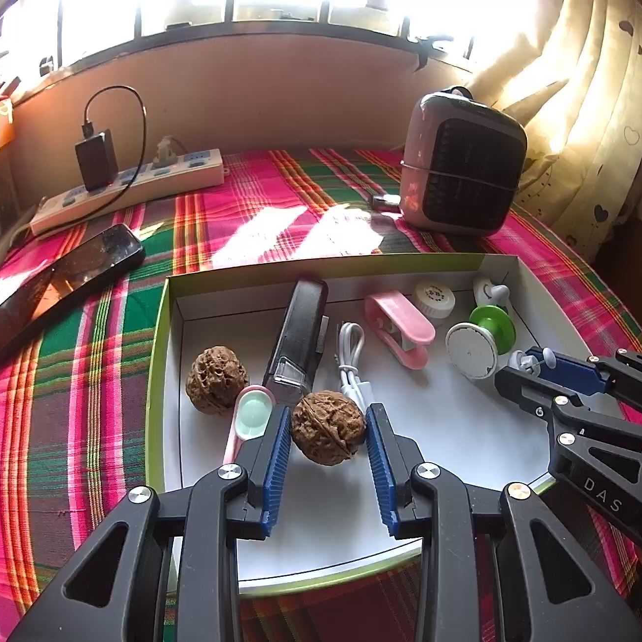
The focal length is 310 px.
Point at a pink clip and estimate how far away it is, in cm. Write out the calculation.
Pixel: (385, 308)
Endpoints: (372, 294), (428, 356)
Span in the image = √((428 - 372)² + (356 - 294)²) = 84 px
Physical span ≈ 4.5 cm
Distance = focal length · physical span / span in the image = 310 · 4.5 / 84 = 16.6 cm
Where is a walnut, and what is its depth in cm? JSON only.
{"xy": [328, 426], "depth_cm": 10.3}
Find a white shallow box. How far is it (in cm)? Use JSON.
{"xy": [331, 536], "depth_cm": 10.5}
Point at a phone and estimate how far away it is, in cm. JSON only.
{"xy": [98, 261], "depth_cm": 18.1}
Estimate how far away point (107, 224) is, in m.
0.239
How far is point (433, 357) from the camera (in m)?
0.167
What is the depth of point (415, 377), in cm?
15.7
